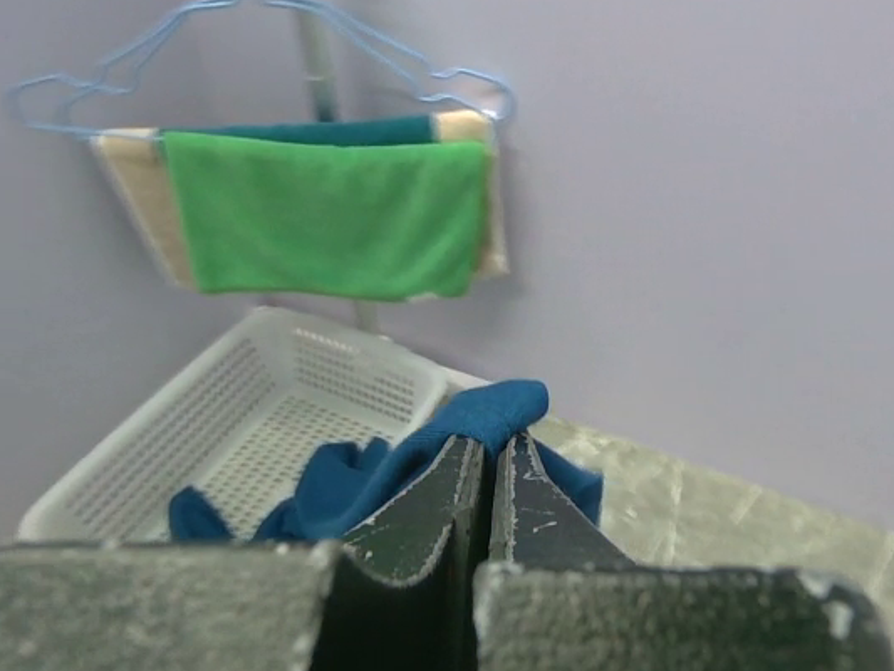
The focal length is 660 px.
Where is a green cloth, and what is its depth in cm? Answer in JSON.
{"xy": [327, 217], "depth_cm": 60.6}
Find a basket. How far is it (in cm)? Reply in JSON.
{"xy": [210, 435], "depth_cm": 74.8}
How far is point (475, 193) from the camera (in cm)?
60.0
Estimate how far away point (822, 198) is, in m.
0.523
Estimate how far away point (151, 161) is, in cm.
58.2
